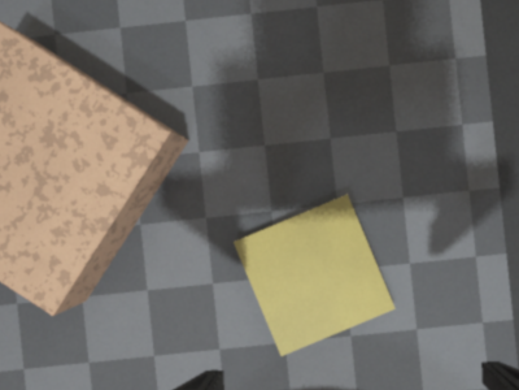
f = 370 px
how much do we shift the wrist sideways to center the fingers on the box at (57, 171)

Approximately 12.6 cm to the left.

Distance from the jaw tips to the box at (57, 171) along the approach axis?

That'd be 4.0 cm.

